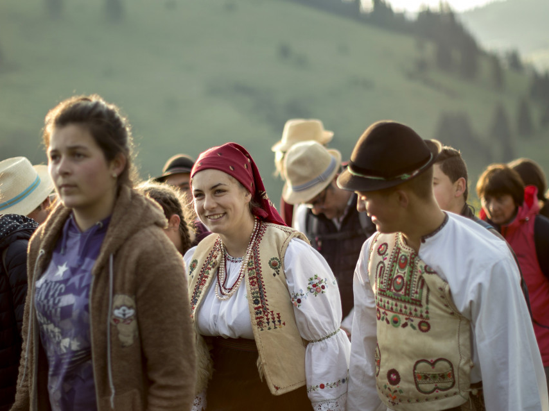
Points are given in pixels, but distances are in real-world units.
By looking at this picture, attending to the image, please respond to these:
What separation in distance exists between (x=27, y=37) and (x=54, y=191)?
31368 millimetres

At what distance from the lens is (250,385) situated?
2.76 metres

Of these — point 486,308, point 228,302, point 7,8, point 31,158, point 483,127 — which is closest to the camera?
point 486,308

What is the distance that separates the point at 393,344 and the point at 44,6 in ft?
128

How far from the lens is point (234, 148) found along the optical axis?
288 cm

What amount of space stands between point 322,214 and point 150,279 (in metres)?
3.32

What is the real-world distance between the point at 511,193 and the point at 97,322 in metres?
3.54

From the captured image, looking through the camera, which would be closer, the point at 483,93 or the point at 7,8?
the point at 7,8

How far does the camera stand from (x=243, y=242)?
2.89 m

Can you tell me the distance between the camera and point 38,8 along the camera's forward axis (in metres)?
34.7

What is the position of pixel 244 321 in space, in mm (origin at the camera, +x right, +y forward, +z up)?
(-145, 2671, -559)

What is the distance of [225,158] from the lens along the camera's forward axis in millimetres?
2796

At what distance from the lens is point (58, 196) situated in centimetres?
199

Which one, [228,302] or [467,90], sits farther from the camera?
[467,90]

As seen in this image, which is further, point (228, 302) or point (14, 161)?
point (14, 161)

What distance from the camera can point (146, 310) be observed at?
1.82 meters

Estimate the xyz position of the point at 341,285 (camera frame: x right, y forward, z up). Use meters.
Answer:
(0.57, 4.74, -0.69)

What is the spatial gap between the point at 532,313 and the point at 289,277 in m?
2.55

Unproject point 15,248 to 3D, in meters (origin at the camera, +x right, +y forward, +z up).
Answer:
(-1.30, 2.80, -0.22)

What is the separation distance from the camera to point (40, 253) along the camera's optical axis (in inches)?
80.6

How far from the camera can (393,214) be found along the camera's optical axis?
227 cm

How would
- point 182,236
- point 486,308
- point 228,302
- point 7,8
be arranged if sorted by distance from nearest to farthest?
point 486,308, point 228,302, point 182,236, point 7,8

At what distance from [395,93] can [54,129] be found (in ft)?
140
